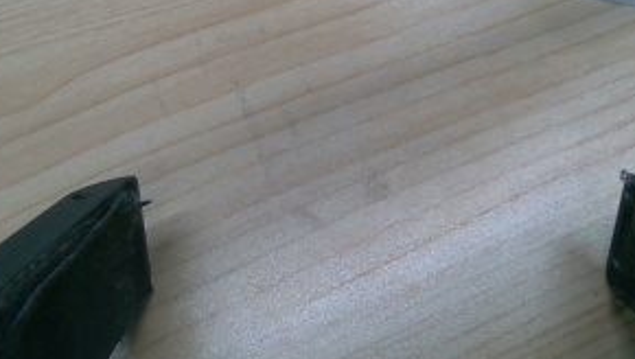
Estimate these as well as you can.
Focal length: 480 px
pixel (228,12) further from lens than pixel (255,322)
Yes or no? yes
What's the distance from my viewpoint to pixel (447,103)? Maybe 113mm.
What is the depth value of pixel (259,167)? It's about 107mm away.
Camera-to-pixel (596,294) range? 94mm or so.
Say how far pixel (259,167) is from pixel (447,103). They're about 47mm apart.
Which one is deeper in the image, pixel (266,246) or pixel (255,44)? Pixel (255,44) is further.
